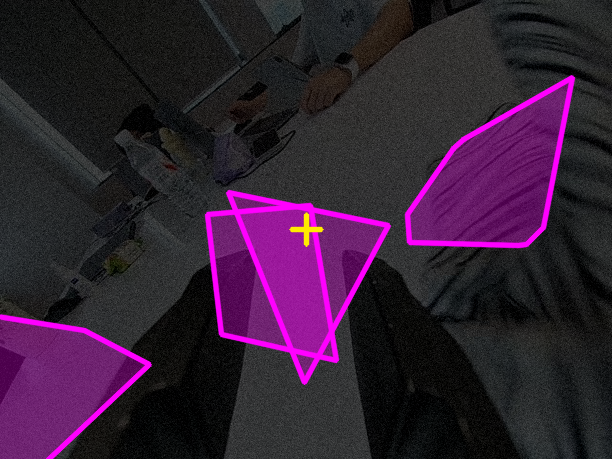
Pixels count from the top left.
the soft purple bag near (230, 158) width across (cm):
9.7
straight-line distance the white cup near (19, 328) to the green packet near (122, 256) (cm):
23.0
